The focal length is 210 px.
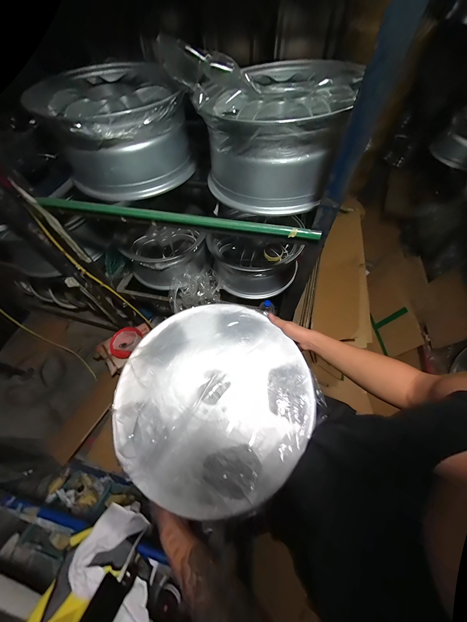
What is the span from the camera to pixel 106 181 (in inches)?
27.48

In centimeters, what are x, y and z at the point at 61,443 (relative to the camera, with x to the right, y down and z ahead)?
(-107.0, 82.7, 132.8)

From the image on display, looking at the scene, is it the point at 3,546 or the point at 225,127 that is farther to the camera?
the point at 3,546

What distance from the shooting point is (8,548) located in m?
1.099

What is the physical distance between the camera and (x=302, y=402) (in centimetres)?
50.5

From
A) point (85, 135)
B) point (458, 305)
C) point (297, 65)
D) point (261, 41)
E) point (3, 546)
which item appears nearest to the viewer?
point (85, 135)

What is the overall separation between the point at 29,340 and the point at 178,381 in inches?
72.41

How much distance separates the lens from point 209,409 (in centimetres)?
51.7

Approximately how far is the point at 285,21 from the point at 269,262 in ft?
2.468

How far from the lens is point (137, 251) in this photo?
108.7 cm

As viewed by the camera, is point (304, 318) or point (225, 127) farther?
point (304, 318)

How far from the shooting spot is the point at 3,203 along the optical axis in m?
0.759

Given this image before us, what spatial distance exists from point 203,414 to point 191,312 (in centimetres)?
29.2

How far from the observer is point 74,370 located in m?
1.731

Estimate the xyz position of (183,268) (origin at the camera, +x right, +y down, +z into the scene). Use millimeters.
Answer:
(-259, -222, 1113)

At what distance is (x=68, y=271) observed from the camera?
1.064m

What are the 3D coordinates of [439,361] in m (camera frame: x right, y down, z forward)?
(1.433, 0.351, 1.488)

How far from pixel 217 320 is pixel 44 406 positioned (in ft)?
5.732

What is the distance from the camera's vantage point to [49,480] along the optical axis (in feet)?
3.924

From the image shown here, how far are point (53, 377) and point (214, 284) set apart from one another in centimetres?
152.7

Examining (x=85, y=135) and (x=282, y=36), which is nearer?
(x=85, y=135)

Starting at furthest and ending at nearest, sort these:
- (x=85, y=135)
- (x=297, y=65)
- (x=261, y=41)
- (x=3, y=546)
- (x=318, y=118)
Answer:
1. (x=3, y=546)
2. (x=261, y=41)
3. (x=297, y=65)
4. (x=85, y=135)
5. (x=318, y=118)

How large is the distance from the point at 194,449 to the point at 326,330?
1.357m
